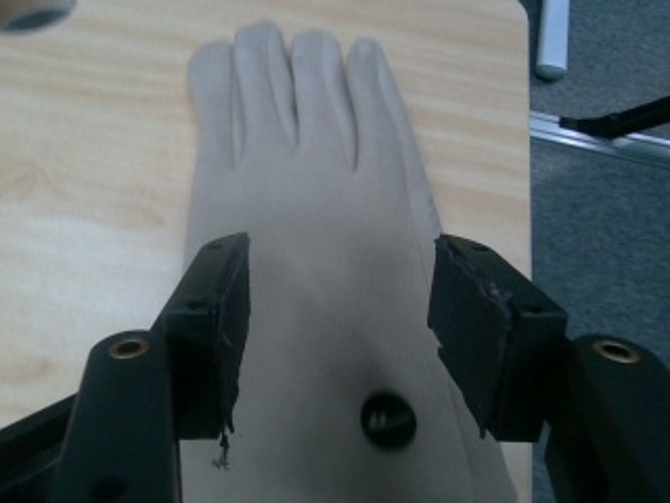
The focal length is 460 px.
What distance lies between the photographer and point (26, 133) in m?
0.17

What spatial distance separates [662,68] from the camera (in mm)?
1216

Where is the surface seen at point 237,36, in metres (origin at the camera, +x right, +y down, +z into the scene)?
(-0.043, -0.094, 0.196)

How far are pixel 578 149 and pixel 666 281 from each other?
32.6cm

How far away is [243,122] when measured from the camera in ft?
0.56

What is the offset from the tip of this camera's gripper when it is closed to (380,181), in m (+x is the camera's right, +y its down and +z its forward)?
(0.016, -0.031, 0.048)

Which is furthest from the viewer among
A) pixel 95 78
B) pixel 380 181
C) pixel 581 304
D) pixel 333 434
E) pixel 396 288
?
pixel 581 304

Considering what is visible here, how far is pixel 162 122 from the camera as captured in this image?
0.601ft

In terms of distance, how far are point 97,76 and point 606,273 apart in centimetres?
92.5

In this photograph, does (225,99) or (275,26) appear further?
(275,26)

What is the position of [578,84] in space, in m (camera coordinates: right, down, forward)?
(0.593, -0.407, 1.160)

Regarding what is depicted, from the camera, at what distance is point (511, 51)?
226 mm

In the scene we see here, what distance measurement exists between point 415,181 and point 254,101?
0.07 meters

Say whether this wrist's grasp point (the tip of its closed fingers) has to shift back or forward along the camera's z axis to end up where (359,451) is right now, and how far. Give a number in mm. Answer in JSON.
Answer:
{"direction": "back", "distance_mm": 18}

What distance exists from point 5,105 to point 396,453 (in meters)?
0.20

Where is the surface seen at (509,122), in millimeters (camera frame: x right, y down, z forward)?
(74, -55, 199)

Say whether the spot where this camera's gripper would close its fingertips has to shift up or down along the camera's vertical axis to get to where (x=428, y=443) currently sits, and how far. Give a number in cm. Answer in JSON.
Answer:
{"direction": "down", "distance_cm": 3.4}

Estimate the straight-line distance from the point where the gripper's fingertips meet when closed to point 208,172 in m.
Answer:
0.08

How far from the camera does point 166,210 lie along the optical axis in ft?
0.53

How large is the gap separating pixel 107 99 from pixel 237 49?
0.06m

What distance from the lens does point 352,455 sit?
94 millimetres

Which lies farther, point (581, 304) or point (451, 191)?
point (581, 304)

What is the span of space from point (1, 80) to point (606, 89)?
129.8cm

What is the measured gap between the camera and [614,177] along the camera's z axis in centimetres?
100.9

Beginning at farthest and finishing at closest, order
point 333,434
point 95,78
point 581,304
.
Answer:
point 581,304, point 95,78, point 333,434

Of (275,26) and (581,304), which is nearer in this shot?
(275,26)

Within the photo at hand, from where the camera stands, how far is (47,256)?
0.15 metres
